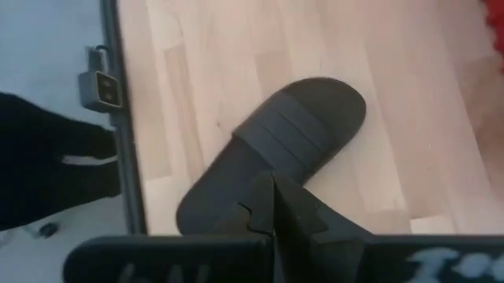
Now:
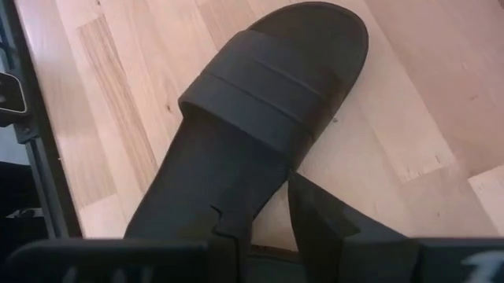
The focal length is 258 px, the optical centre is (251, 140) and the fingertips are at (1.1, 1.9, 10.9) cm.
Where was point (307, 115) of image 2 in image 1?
[311, 163]
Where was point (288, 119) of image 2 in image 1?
[299, 164]
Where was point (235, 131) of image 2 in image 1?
[264, 162]
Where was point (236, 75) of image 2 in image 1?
[272, 125]
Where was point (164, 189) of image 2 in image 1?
[210, 185]
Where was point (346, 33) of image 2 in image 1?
[351, 106]
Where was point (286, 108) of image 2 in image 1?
[300, 157]
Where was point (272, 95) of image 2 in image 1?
[293, 146]
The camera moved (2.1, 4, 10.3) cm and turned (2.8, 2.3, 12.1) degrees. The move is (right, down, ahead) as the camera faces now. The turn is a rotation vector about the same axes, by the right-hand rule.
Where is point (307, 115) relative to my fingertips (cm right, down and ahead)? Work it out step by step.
Same point in image 1: (311, 163)
Lens distortion: small
With the camera's turn undone = (311, 163) rotated by (-2.8, -2.3, -12.1) degrees = (305, 163)
Shift in y = 163 - 115 = 48 px
Pixels from centre = 163 - 140 = 23 px
Depth = (focal length × move down - pixels from centre × move ahead) / shift = (258 × 4 - 23 × 10.3) / 48 = (1032 - 236.9) / 48 = 795.1 / 48 = 16.6 cm
Right of the camera = (x - centre x) × depth / focal length = (307 - 251) × 16.6 / 258 = 3.6 cm
Down from the camera = (y - centre y) × depth / focal length = (115 - 140) × 16.6 / 258 = -1.6 cm
From the fingertips = (right, down, depth) - fingertips = (3.6, -1.6, 16.6) - (1.1, 1.9, 10.9) = (2.5, -3.5, 5.7) cm
Between the fingers? no
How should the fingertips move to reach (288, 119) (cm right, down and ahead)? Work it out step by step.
Same point in image 1: (299, 164)
Lens distortion: small
With the camera's turn undone = (299, 164) rotated by (-2.8, -2.3, -12.1) degrees = (294, 167)
Shift in y = 167 - 119 = 48 px
Pixels from centre = 167 - 140 = 27 px
Depth = (focal length × move down - pixels from centre × move ahead) / shift = (258 × 4 - 27 × 10.3) / 48 = (1032 - 278.1) / 48 = 753.9 / 48 = 15.7 cm
Right of the camera = (x - centre x) × depth / focal length = (288 - 251) × 15.7 / 258 = 2.3 cm
Down from the camera = (y - centre y) × depth / focal length = (119 - 140) × 15.7 / 258 = -1.3 cm
From the fingertips = (right, down, depth) - fingertips = (2.3, -1.3, 15.7) - (1.1, 1.9, 10.9) = (1.2, -3.2, 4.8) cm
Between the fingers? no
